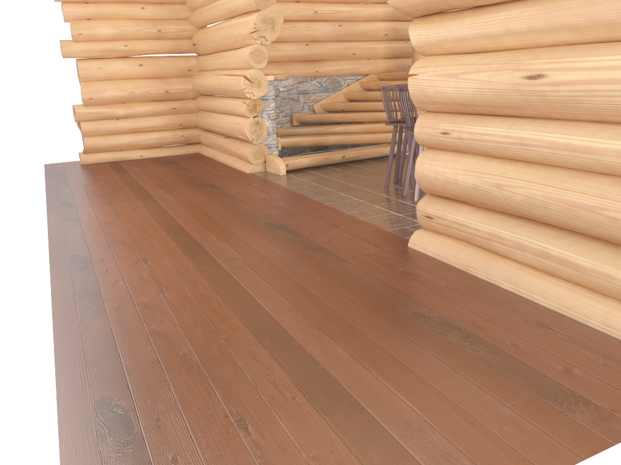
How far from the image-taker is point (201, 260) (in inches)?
186

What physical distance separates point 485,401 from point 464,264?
1.76 meters

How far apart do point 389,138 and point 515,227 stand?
20.1 feet

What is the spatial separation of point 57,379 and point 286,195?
4.46 metres

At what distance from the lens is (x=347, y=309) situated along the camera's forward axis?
3.62 m

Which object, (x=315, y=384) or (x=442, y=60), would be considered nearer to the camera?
(x=315, y=384)

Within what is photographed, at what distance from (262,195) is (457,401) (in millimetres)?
4926

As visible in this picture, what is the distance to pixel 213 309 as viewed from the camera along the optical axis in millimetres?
3722

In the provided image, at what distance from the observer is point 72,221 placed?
6243mm

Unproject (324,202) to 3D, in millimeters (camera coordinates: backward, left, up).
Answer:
(-6586, -167, 368)

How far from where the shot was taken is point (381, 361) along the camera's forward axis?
117 inches

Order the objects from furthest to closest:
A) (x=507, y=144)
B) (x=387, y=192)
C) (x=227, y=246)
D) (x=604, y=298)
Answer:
1. (x=387, y=192)
2. (x=227, y=246)
3. (x=507, y=144)
4. (x=604, y=298)

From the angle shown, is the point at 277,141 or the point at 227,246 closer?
the point at 227,246

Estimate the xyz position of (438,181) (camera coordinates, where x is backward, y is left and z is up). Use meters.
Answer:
(-4.40, -1.05, 0.41)

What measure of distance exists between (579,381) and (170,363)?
2.17 metres

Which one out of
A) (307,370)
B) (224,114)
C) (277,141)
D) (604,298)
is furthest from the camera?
(224,114)

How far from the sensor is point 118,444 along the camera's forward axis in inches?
94.3

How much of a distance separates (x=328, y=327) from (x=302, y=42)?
7727mm

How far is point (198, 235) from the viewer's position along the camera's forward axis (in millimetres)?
5460

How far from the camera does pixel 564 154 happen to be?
331 centimetres

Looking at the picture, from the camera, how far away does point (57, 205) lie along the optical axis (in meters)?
7.11

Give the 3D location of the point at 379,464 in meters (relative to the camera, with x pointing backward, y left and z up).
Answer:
(-2.20, -0.28, -0.95)
